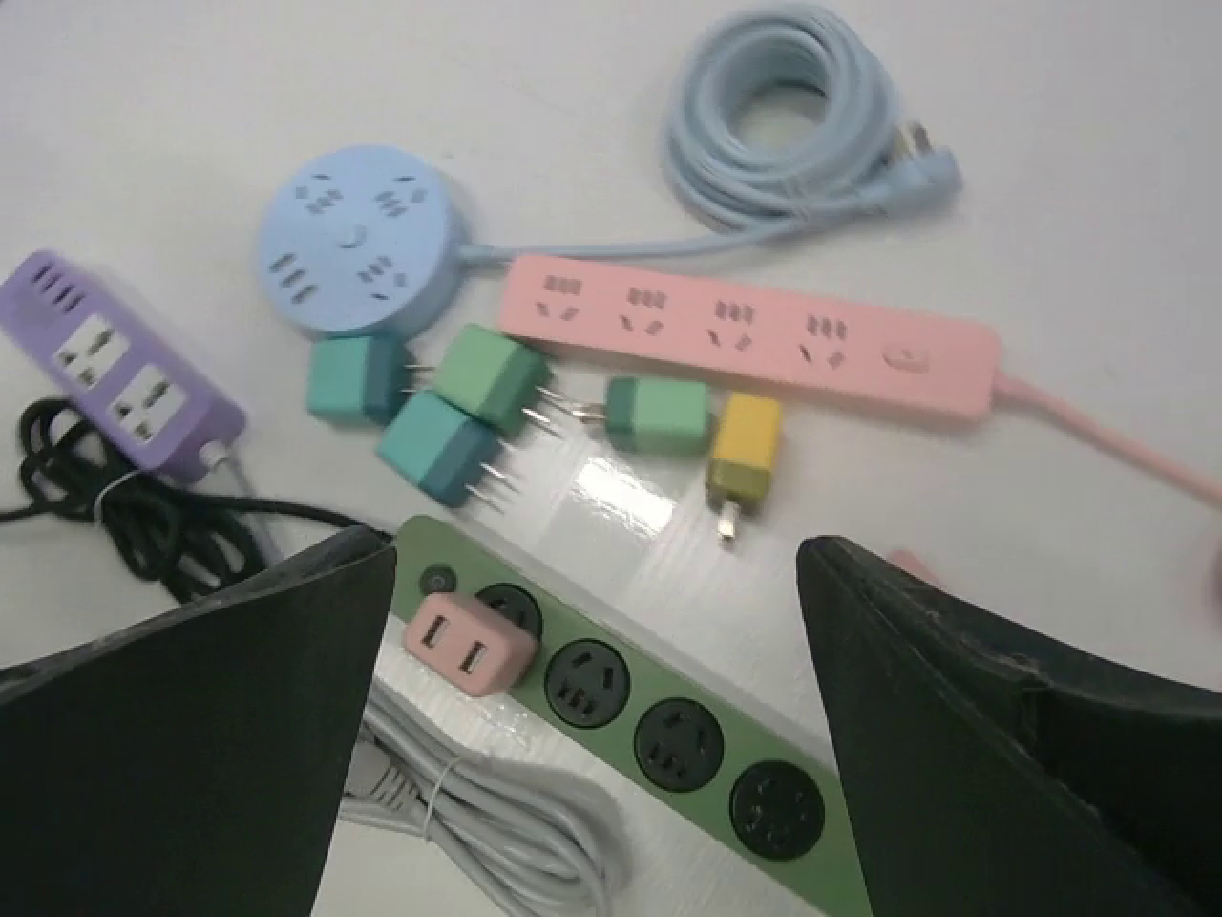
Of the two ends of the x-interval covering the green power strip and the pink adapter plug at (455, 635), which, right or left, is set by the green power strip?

Right

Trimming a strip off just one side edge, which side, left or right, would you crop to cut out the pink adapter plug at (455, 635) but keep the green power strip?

Left

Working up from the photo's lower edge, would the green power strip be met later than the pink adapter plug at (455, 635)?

No

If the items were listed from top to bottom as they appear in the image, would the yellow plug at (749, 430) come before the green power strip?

Yes

